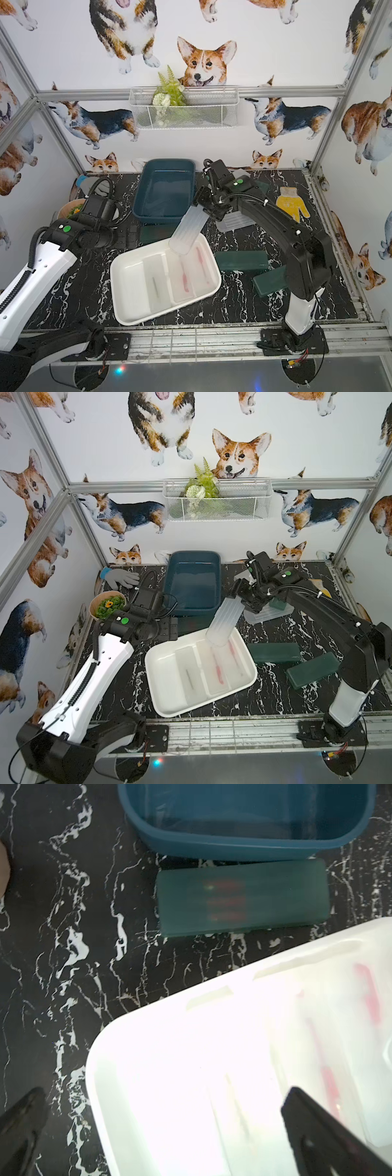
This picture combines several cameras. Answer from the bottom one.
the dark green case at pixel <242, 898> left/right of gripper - right
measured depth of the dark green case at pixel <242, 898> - 27.6 centimeters
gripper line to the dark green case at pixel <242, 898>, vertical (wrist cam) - up 2.3 centimeters
